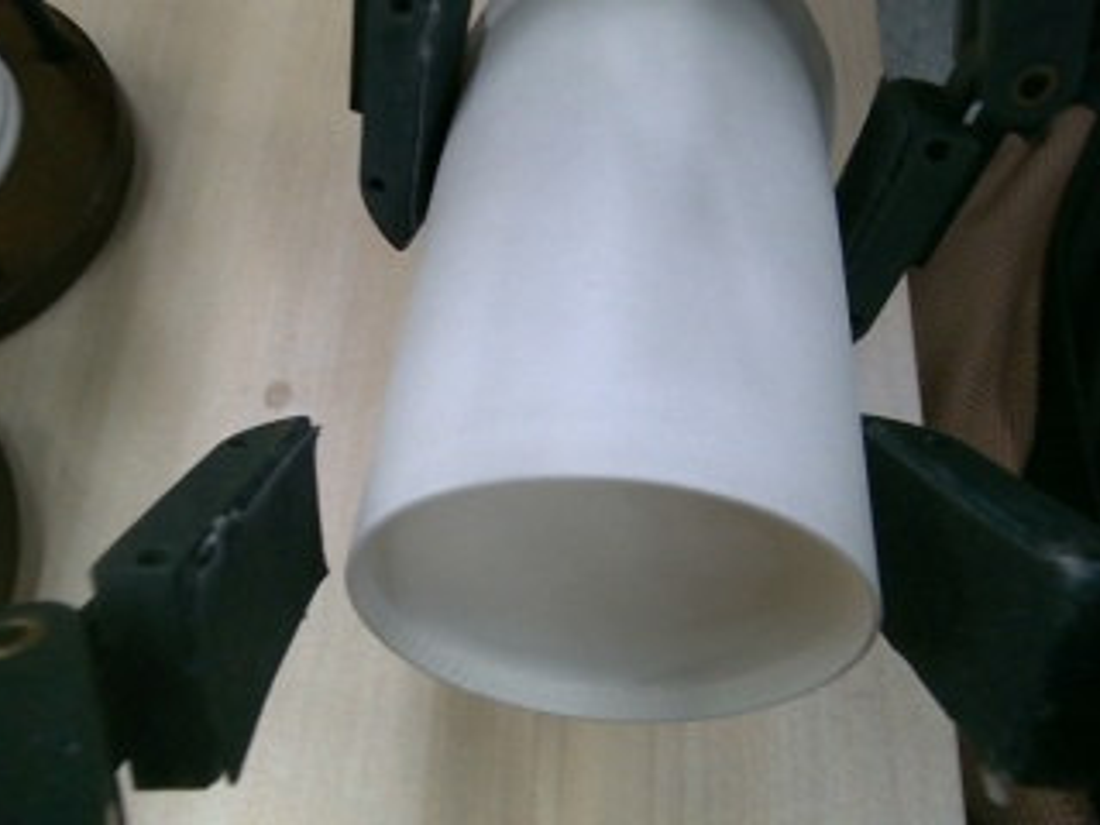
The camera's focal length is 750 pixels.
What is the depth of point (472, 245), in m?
0.084
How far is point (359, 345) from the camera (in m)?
0.176
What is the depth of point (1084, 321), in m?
0.242
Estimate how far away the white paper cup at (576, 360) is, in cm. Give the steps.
True span ≈ 4.9 cm
Opposite edges: (400, 360), (850, 360)
Span in pixels = 850 − 400 = 450 px
Depth = focal length × true span ÷ span in pixels = 750 × 4.9 ÷ 450 = 8.2 cm
